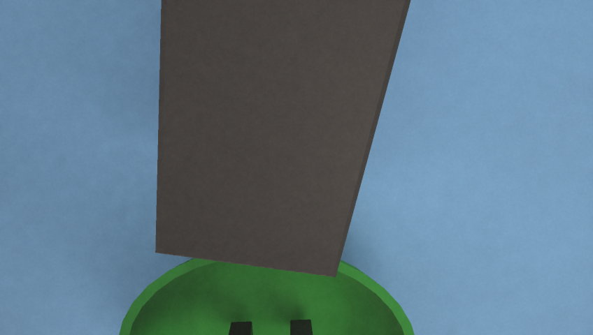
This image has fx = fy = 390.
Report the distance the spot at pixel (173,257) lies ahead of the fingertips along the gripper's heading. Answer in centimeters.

1.0 centimetres

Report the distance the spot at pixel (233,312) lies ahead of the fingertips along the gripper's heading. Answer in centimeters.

0.5 centimetres

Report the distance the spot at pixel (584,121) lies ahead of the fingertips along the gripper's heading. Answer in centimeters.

0.8 centimetres

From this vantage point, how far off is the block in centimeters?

6.8 centimetres

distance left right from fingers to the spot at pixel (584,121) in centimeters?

right 9.7 centimetres

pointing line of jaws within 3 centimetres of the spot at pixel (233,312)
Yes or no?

yes

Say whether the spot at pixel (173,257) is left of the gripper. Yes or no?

yes

